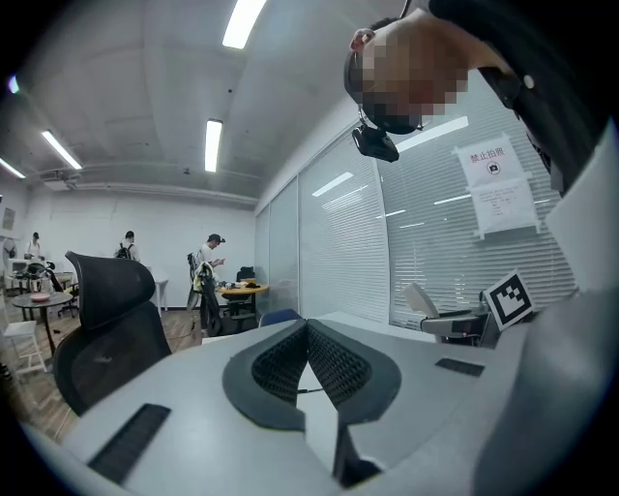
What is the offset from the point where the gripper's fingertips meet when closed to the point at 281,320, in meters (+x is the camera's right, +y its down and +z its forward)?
(-0.186, 0.460, 0.851)

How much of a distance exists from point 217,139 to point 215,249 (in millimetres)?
2597

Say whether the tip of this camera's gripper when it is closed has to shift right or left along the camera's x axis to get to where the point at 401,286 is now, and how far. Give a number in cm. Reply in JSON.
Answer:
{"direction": "right", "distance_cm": 55.8}

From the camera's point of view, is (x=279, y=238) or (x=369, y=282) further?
(x=279, y=238)

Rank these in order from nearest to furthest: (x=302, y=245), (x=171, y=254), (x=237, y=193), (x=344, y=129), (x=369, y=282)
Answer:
(x=369, y=282) < (x=344, y=129) < (x=302, y=245) < (x=171, y=254) < (x=237, y=193)

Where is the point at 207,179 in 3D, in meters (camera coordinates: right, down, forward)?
(-2.544, -1.739, 3.103)

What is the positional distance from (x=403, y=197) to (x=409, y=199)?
40mm

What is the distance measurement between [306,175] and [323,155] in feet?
1.165

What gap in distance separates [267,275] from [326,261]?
1.753 meters

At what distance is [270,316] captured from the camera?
0.945 meters

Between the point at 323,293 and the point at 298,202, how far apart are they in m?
1.156

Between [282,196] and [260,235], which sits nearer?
[282,196]

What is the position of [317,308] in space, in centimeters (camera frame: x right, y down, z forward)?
(10.9, 62.9, 143.5)

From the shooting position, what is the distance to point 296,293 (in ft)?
5.905

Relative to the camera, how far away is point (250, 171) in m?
3.430

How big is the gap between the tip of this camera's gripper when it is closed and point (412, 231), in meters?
0.878

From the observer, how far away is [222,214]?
345.9cm

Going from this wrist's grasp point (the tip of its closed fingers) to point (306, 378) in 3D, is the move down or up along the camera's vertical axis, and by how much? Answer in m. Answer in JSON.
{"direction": "down", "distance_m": 0.404}

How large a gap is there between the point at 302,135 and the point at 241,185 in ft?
8.053

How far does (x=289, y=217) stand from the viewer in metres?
2.035

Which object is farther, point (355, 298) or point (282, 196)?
point (282, 196)

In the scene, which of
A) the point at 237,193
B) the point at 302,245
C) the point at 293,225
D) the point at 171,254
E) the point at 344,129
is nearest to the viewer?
the point at 344,129

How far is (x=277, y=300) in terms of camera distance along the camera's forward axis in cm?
233.4

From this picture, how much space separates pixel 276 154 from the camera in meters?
2.710

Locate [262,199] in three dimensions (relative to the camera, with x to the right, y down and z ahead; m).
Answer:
(-1.037, -1.134, 3.225)

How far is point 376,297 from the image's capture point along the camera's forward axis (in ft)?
2.950

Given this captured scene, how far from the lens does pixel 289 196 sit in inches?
82.06
